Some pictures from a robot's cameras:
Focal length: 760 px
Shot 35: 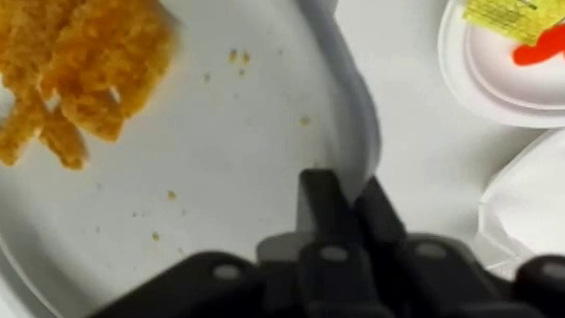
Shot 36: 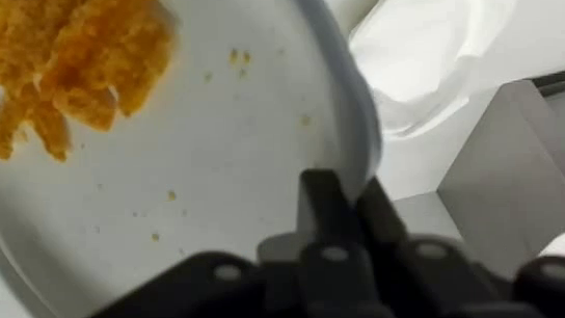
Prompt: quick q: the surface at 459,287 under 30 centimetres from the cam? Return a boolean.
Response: true

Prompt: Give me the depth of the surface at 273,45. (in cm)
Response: 16.7 centimetres

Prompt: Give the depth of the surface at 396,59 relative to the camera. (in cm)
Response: 48.7 centimetres

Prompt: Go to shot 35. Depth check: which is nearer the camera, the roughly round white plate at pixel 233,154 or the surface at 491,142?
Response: the roughly round white plate at pixel 233,154

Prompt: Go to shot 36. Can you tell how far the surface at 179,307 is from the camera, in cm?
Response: 11.0 centimetres

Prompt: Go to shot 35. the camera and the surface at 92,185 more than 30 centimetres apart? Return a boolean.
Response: false

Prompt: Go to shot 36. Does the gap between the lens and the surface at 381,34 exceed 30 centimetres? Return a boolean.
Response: true

